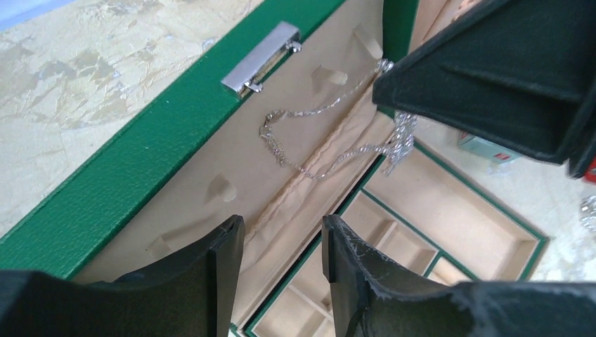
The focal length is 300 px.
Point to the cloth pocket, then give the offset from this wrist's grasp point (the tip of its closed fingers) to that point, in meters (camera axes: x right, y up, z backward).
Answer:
[316, 203], offset (0.020, -0.002, -0.107)

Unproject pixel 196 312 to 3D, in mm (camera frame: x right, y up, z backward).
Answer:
(-28, -37, -78)

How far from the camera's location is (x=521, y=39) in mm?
102

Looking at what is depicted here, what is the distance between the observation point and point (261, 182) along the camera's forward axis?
185 mm

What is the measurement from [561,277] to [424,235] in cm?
18.0

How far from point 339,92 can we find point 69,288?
183 millimetres

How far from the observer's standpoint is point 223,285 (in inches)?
4.09

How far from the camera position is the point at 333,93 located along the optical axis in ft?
0.638

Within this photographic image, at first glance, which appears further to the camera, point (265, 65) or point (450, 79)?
point (450, 79)

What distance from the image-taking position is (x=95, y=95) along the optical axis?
33.6cm

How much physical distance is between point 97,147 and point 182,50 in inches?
5.76

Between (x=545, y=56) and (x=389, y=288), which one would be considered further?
(x=545, y=56)

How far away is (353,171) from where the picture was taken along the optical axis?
0.874 ft

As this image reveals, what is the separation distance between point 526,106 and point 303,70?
0.319ft

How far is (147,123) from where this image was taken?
0.332 feet

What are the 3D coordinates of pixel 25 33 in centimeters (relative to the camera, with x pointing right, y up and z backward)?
(-32.6, 16.2, -35.2)

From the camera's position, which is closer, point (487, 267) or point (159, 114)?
point (159, 114)

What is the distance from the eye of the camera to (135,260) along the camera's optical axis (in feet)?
0.422
